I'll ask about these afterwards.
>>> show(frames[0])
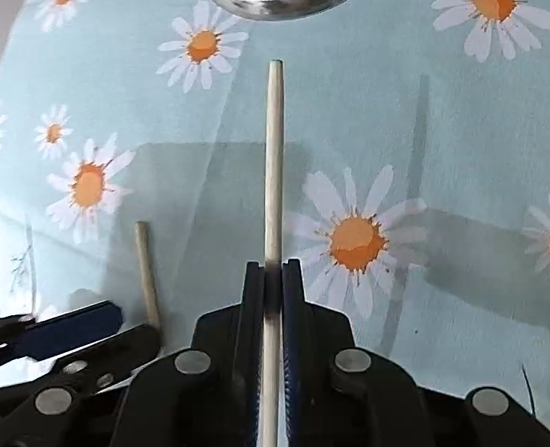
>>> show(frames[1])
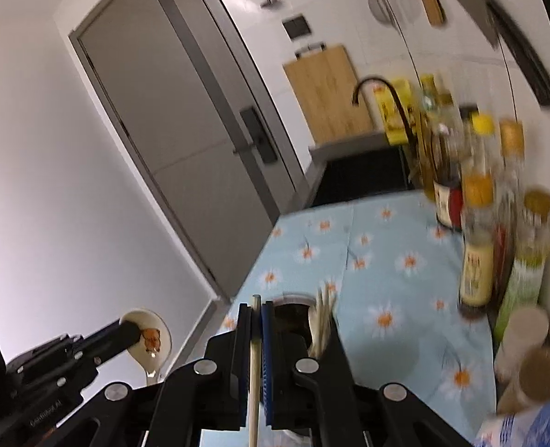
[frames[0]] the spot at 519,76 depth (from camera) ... 16.9 centimeters.
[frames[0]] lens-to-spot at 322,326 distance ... 9.6 centimeters.
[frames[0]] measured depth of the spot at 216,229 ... 21.1 centimeters.
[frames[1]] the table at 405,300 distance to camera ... 40.0 centimeters.
